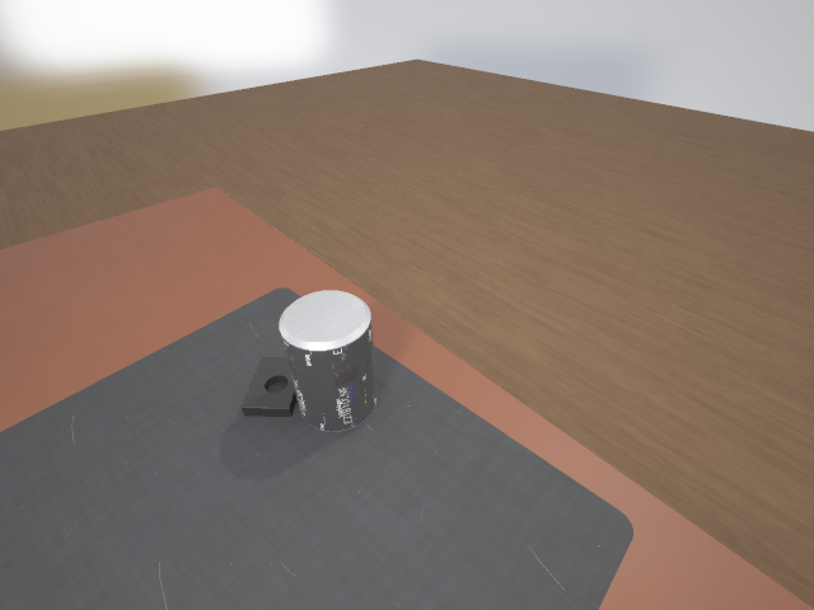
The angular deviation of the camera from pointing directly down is 51°.
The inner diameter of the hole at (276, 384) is 0.9 inches.
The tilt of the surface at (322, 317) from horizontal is 0°.
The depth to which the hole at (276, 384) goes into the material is 0.4 inches.
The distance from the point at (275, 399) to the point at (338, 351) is 4.6 inches.
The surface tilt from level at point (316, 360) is 90°.
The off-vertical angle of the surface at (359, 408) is 0°.
